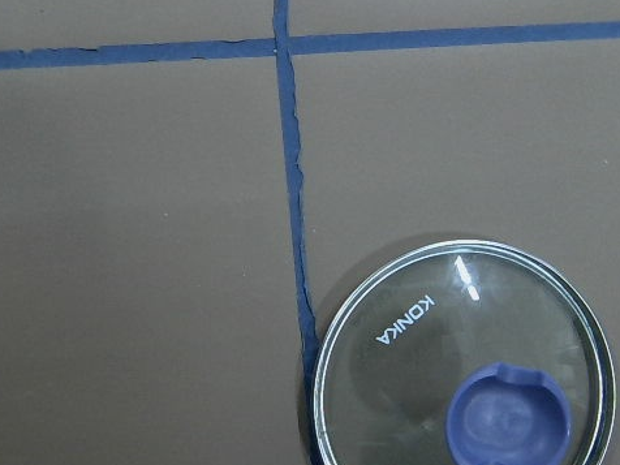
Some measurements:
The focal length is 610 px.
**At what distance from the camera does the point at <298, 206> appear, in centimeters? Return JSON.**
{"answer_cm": 33.0}

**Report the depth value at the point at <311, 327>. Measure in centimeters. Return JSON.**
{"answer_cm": 33.1}

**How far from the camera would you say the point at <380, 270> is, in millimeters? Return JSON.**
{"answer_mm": 328}

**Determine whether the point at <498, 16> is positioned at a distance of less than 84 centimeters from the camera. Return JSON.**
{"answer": true}

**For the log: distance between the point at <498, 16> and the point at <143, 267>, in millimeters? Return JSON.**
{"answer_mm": 243}

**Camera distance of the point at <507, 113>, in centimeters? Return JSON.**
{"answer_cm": 34.7}

